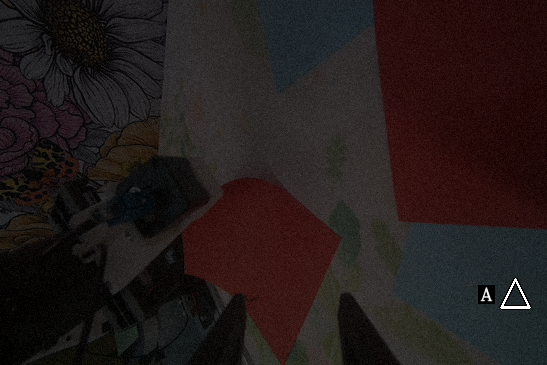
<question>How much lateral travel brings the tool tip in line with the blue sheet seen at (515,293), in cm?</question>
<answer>12.0cm to the right.</answer>
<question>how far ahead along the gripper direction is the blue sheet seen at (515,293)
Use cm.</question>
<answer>2.0cm.</answer>
